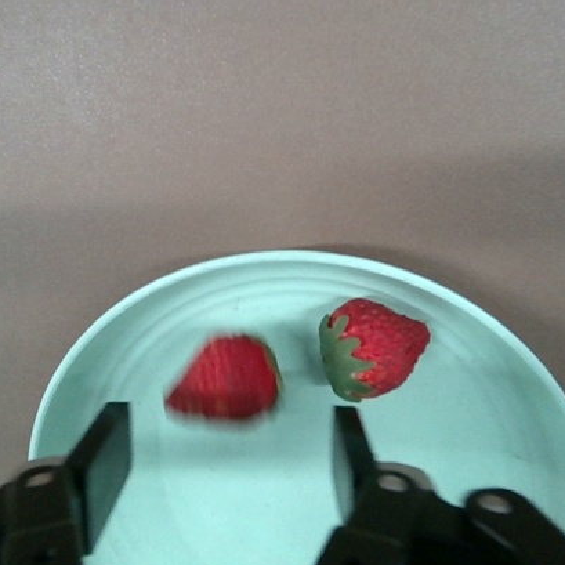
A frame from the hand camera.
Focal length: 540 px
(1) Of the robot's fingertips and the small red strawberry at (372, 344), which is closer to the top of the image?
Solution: the small red strawberry at (372, 344)
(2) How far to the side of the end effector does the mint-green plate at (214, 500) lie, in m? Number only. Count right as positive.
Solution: -0.010
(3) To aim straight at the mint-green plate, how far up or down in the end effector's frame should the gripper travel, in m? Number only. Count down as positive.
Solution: 0.044
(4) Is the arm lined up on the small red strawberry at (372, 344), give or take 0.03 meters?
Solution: no
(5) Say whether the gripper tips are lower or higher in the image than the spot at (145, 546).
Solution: higher
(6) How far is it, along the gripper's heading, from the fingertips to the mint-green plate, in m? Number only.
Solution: 0.046
